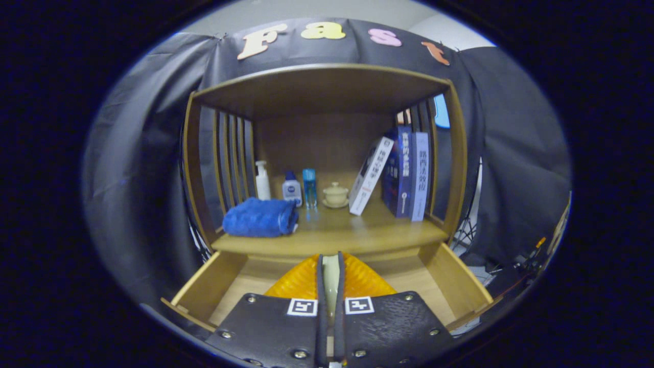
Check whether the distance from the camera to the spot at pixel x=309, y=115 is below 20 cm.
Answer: no
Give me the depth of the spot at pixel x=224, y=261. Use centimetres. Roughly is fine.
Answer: 30
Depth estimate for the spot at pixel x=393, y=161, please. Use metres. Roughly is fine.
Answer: 0.44
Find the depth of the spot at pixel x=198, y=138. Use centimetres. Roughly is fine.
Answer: 25
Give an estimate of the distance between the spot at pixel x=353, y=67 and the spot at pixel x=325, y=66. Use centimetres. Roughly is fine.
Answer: 5
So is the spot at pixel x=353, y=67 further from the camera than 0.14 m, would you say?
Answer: yes
